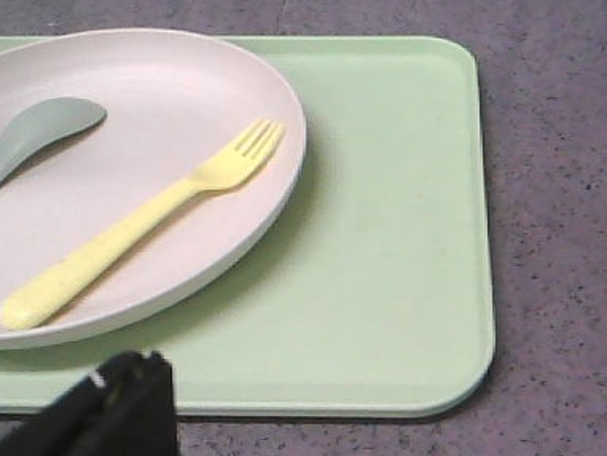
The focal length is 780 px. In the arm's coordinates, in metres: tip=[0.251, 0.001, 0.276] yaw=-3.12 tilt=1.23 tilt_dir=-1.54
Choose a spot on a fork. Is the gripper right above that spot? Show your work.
Fork: at (137, 230)
Where the gripper would land: below the image
Offset right in the image: about -0.137 m
Offset up in the image: about 0.204 m
Image right, in the arm's axes = (cos(yaw), sin(yaw)) = (cos(-3.12), sin(-3.12)) = (-1.000, -0.022)
Image up, in the arm's axes = (-sin(yaw), cos(yaw)) = (0.022, -1.000)
Move = offset right * image right + offset up * image up = -0.137 * (-1.000, -0.022) + 0.204 * (0.022, -1.000) = (0.141, -0.201) m
Target = tip + move = (0.251, 0.001) + (0.141, -0.201) = (0.392, -0.200) m
Distance to move = sqrt(0.141^2 + (-0.201)^2) = 0.246 m
Lined up (within 0.02 m)? 0.246 >= 0.02, so no
